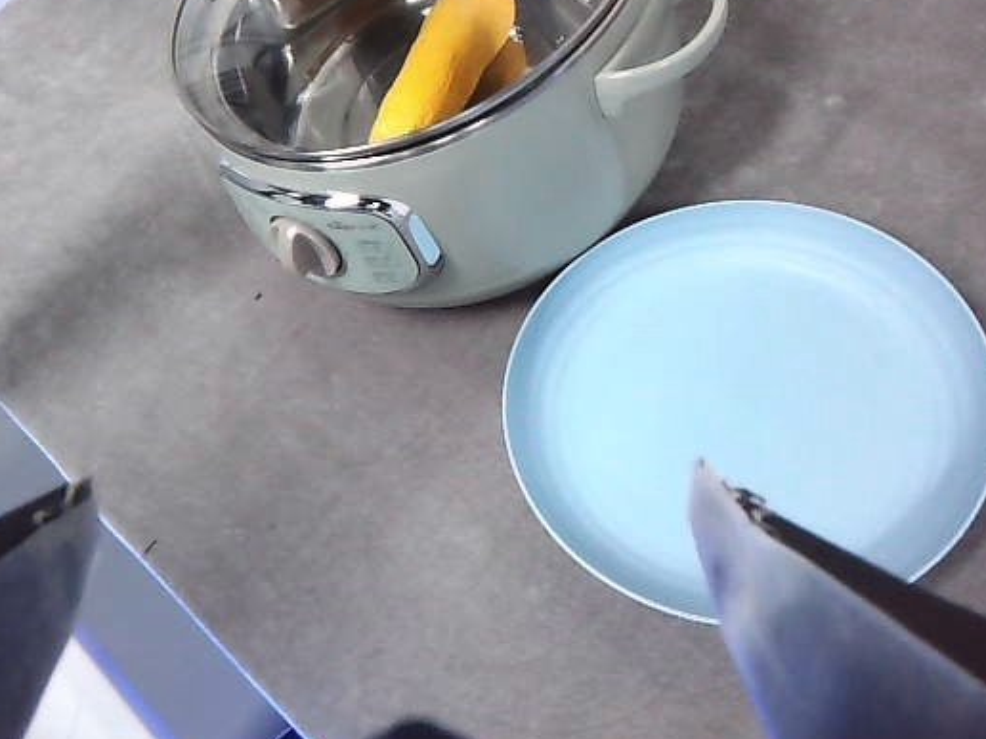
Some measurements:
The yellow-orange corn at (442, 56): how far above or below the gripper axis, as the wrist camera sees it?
Up: 4.6 cm
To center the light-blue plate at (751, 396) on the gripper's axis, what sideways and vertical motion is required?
Right: 15.7 cm, down: 9.3 cm
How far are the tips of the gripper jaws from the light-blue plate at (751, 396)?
Approx. 29.8 cm
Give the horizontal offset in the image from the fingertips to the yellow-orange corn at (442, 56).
Right: 2.1 cm
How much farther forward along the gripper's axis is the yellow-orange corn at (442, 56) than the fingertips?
Approx. 35.1 cm
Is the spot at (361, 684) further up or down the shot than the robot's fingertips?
Down
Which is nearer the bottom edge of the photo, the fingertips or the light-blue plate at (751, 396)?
The fingertips
